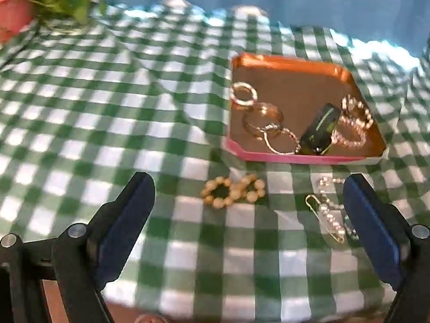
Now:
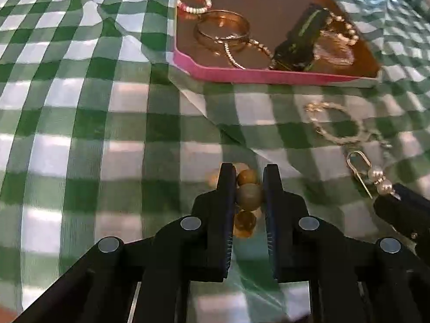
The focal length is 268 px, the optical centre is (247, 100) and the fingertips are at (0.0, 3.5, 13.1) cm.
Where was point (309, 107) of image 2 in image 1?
[320, 182]
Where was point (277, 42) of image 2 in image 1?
[302, 132]
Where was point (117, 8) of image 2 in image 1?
[185, 98]
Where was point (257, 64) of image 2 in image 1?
[287, 148]
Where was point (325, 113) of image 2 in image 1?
[332, 186]
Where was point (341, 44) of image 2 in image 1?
[357, 128]
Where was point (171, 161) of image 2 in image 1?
[220, 212]
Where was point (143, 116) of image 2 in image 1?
[204, 182]
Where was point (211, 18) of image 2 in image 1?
[255, 109]
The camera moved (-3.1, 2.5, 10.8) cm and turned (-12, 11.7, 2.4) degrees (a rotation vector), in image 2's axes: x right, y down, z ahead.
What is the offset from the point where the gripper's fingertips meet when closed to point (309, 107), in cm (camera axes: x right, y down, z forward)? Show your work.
Match in image 1: (320, 182)
Lens distortion: too large to triangulate
Depth ≈ 25.0 cm
Right of the camera ≈ 6.0 cm
Down from the camera ≈ 0.6 cm
From the fingertips = (right, down, depth) - fingertips = (6.0, 0.6, 25.0) - (0.0, 3.5, 13.1) = (6.0, -2.9, 11.9) cm
Would the fingertips close on that exact spot? no
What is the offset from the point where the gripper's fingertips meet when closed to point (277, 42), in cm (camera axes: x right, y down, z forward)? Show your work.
Match in image 1: (302, 132)
Lens distortion: too large to triangulate
Depth ≈ 31.0 cm
Right of the camera ≈ 3.6 cm
Down from the camera ≈ -6.9 cm
From the fingertips = (right, down, depth) - fingertips = (3.6, -6.9, 31.0) - (0.0, 3.5, 13.1) = (3.6, -10.4, 17.9) cm
Would the fingertips close on that exact spot? no
